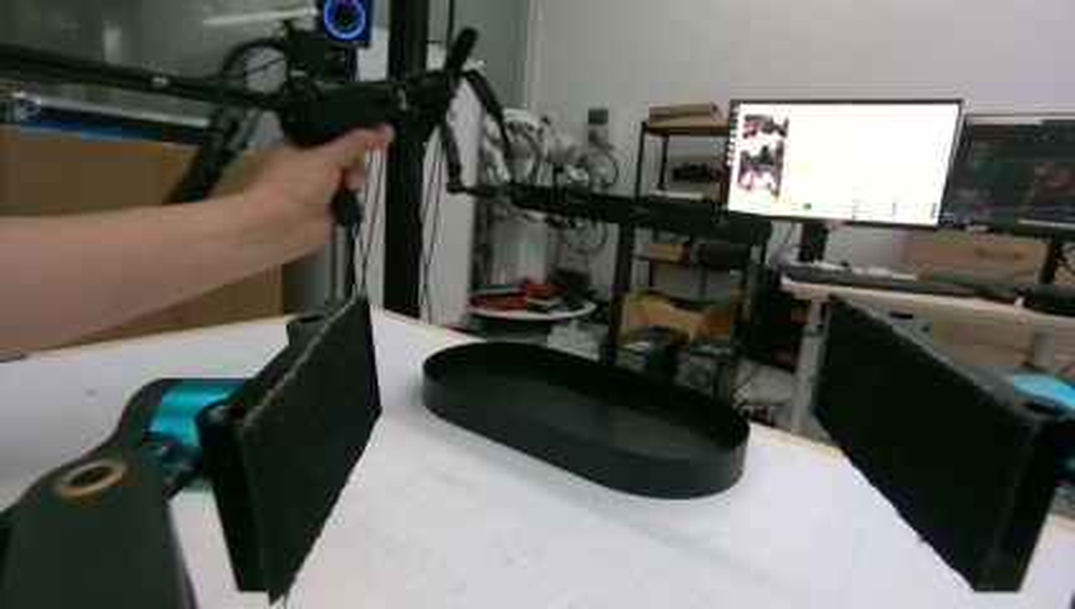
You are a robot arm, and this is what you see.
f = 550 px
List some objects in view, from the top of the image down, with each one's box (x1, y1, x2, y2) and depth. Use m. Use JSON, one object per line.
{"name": "computer monitor", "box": [723, 99, 961, 228], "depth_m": 1.586}
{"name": "cardboard box", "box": [649, 102, 720, 119], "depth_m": 2.928}
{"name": "computer monitor", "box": [941, 114, 1075, 239], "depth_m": 1.464}
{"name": "black metal shelf", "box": [634, 122, 766, 292], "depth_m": 3.118}
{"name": "cardboard box", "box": [0, 124, 281, 343], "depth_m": 1.547}
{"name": "cardboard box", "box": [644, 241, 690, 261], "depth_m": 3.230}
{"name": "black keyboard", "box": [781, 264, 976, 299], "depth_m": 1.485}
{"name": "black keyboard", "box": [920, 269, 1075, 317], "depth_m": 1.307}
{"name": "white desk", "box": [781, 277, 1075, 434], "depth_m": 1.160}
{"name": "cardboard box", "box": [621, 289, 750, 340], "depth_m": 2.758}
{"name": "white desk", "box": [472, 302, 596, 322], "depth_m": 3.046}
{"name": "white desk", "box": [0, 315, 1075, 609], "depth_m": 0.331}

